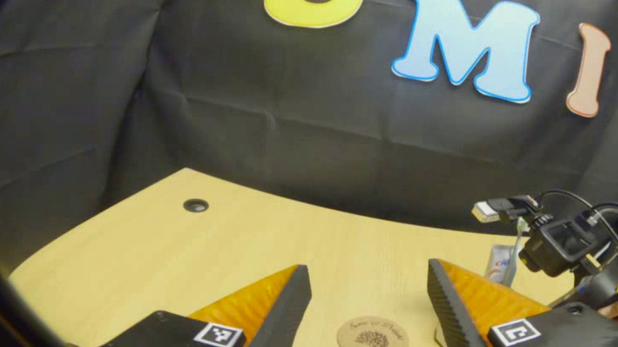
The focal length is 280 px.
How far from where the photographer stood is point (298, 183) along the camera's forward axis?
85.9 centimetres

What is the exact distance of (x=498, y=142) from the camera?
0.64 metres

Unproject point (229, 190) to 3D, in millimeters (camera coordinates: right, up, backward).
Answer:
(-219, -54, -724)

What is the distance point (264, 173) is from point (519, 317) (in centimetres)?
84.3

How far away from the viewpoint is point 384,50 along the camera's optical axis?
2.183ft

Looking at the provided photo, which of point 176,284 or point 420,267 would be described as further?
point 420,267

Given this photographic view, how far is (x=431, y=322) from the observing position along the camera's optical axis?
14.24 inches

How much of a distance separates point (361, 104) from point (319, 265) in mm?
499

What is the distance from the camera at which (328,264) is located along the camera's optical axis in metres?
0.51

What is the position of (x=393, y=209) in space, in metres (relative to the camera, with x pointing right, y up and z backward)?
(0.255, -0.131, -0.803)

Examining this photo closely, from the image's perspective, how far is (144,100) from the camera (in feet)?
2.90

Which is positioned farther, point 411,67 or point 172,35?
point 172,35

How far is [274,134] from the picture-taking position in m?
0.83

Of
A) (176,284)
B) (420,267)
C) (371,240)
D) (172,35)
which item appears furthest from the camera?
(172,35)

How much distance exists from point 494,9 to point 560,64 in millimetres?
291

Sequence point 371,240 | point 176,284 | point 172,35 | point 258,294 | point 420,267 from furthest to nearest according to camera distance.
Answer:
point 172,35, point 371,240, point 420,267, point 176,284, point 258,294

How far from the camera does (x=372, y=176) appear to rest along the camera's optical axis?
0.79 metres

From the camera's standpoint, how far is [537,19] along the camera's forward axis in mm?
472

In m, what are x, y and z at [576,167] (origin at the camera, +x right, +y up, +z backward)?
(0.862, -0.011, -0.569)

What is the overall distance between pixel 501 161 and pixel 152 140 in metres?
1.22

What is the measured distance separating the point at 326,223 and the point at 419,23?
0.68 m
